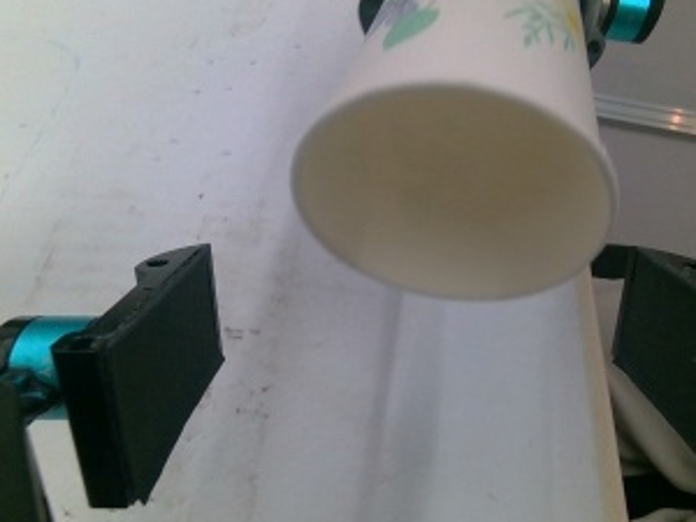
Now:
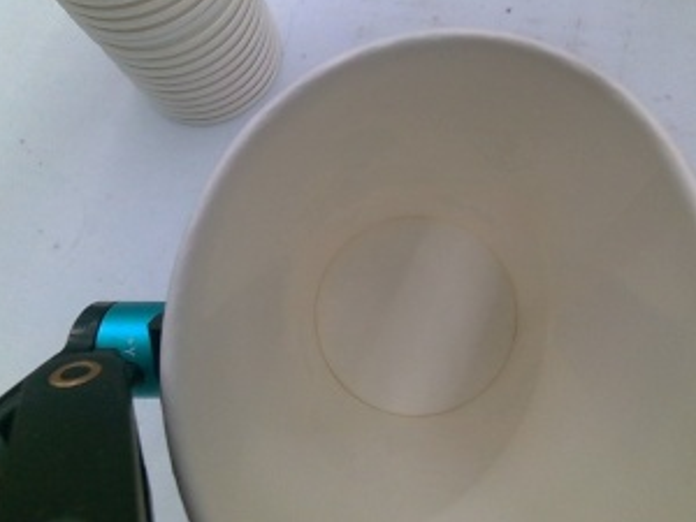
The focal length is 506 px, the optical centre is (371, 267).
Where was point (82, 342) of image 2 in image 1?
on the gripper
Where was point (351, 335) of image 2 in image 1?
out of view
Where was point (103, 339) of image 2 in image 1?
on the gripper
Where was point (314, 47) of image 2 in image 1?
[6, 242]
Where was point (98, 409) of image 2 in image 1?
on the gripper
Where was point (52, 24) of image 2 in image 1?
out of view
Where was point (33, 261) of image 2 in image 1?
out of view
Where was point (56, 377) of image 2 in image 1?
on the gripper
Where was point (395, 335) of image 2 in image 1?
out of view
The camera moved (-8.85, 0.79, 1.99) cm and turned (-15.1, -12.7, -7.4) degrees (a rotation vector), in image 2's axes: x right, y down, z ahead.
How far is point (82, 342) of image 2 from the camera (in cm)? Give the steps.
Same point in image 1: it moves with the camera, so can't triangulate
Estimated depth ~ 8.0 cm
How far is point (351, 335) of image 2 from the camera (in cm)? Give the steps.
Same point in image 1: out of view, so can't triangulate
Estimated depth ~ 12.1 cm
